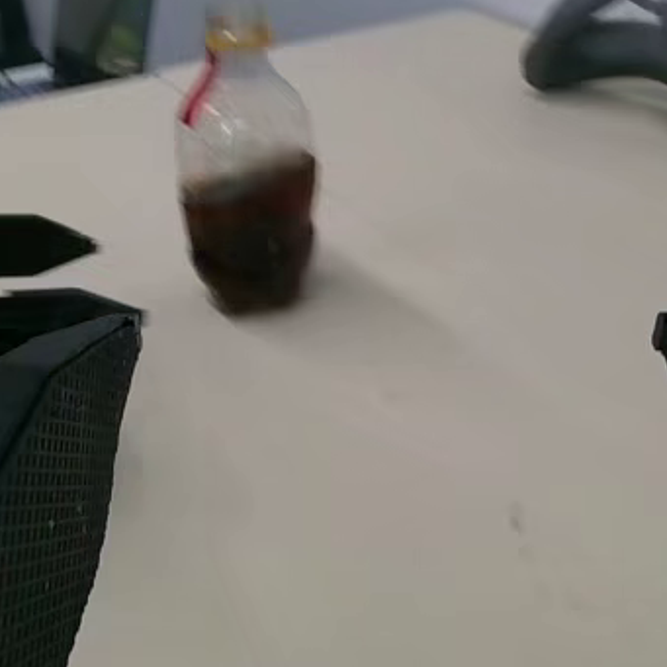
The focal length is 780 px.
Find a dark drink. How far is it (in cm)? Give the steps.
Pixel: (249, 225)
Endpoints: (238, 10), (255, 312)
Apparent size = √((255 − 238)² + (312 − 10)²) = 302 px
Real size ≈ 15.9 cm
Distance = focal length × real size ÷ apparent size = 780 × 15.9 ÷ 302 = 41.1 cm
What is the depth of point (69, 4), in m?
0.918
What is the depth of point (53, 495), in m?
0.073
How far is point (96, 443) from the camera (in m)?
0.086
